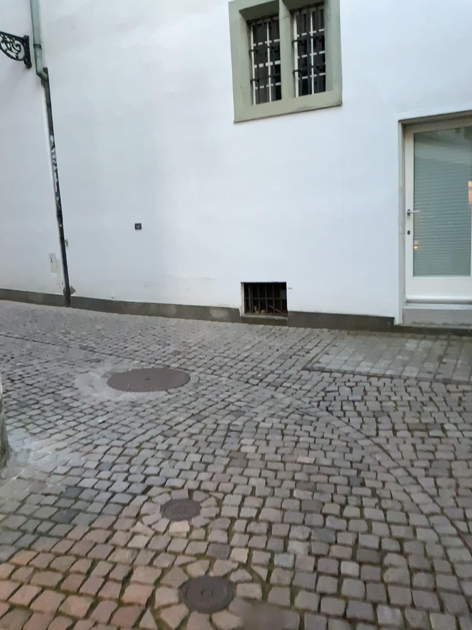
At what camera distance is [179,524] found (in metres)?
2.41

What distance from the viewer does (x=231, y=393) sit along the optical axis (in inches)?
168

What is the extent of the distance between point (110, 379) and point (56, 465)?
5.50 feet

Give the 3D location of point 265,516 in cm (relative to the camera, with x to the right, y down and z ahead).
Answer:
(14, 98, 246)

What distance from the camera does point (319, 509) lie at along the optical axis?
2.52 meters

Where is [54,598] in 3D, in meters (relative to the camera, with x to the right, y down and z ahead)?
(-0.67, 1.07, 1.94)

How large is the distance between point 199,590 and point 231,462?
109 cm

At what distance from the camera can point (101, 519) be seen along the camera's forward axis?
245 cm

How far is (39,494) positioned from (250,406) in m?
1.72

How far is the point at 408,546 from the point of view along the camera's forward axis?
2236 mm

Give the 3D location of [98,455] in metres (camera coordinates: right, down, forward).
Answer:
(-0.81, 0.87, 3.11)

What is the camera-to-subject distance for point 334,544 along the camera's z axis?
2252mm

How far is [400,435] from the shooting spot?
3.33 meters

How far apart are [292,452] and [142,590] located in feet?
4.53

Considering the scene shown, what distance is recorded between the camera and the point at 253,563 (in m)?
2.12

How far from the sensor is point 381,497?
2635 millimetres
